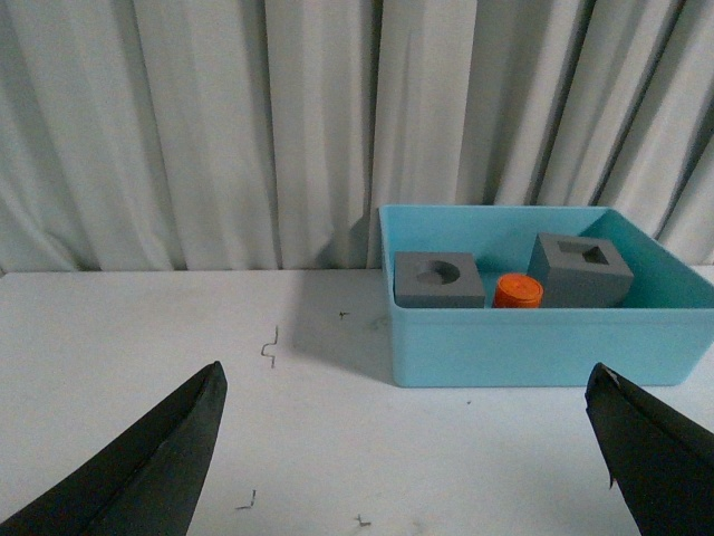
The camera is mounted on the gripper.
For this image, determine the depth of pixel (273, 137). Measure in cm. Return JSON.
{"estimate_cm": 52.7}

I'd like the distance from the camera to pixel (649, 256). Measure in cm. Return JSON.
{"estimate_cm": 51.1}

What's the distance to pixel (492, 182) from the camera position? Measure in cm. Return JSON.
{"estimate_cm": 58.9}

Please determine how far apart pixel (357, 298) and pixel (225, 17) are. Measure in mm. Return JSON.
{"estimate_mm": 350}

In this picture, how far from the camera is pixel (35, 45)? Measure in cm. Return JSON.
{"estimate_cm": 45.8}

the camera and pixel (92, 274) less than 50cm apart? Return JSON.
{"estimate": false}

